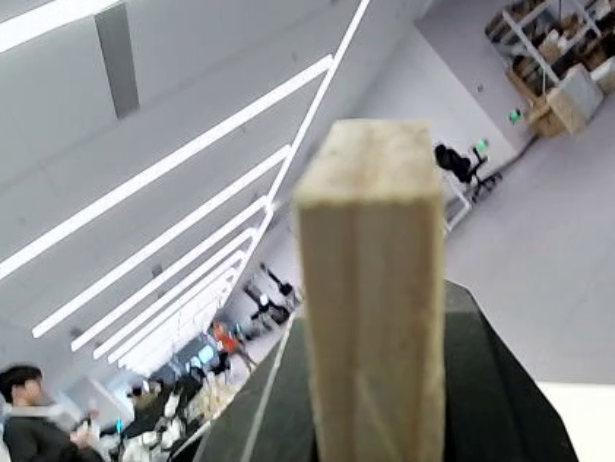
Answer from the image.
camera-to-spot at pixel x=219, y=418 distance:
6.7 centimetres
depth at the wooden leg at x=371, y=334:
5.4 centimetres
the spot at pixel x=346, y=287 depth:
5.4 centimetres
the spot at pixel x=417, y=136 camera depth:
6.8 centimetres
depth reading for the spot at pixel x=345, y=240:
5.3 centimetres
